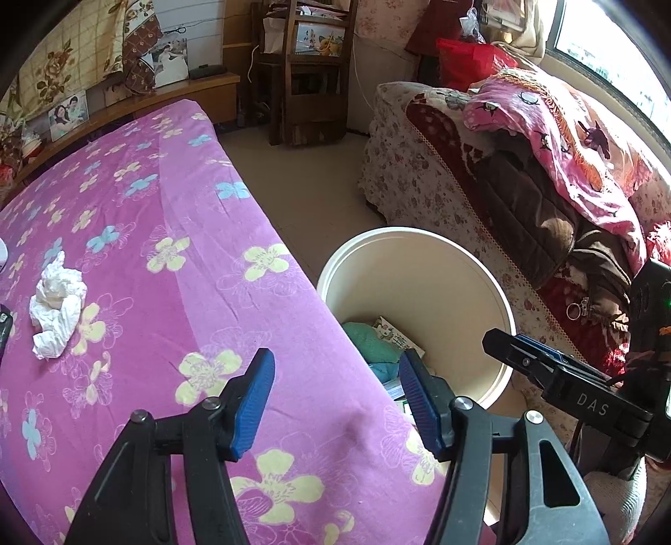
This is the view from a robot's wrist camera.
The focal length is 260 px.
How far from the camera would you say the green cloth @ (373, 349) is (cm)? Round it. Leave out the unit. 44
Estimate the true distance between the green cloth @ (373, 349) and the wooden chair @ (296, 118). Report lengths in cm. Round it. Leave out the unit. 113
